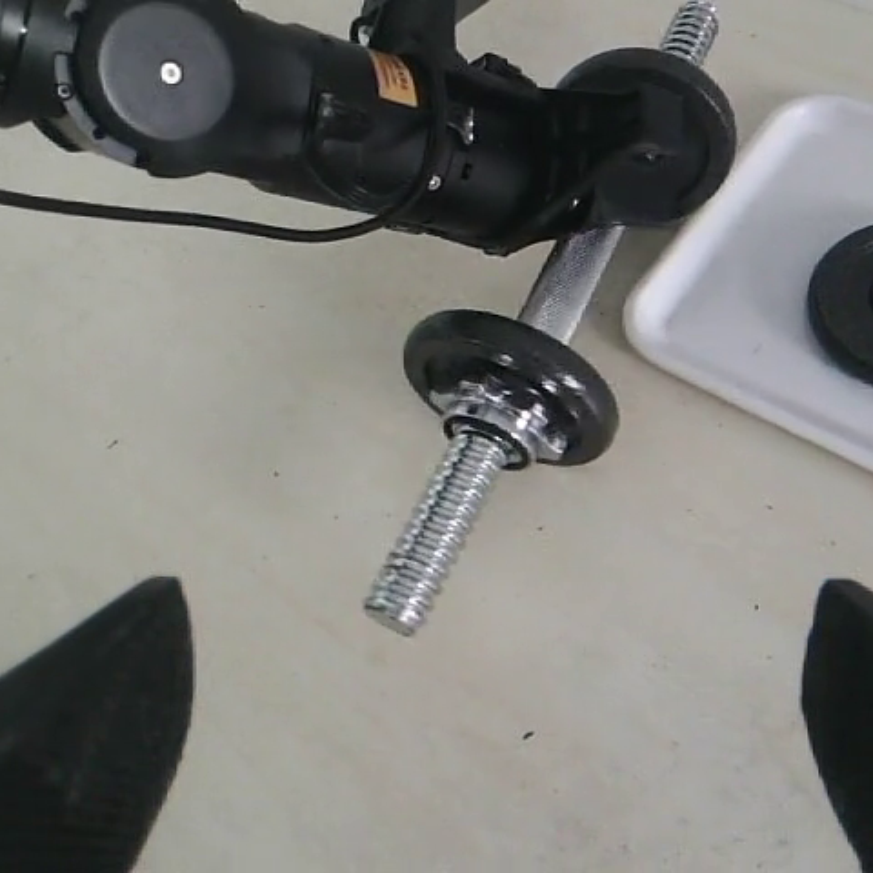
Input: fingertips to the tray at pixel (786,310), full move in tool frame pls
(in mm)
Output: 137 mm right / 39 mm down / 318 mm forward
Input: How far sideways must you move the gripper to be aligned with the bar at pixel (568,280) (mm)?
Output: 28 mm right
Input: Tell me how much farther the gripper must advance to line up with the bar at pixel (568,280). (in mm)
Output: About 267 mm
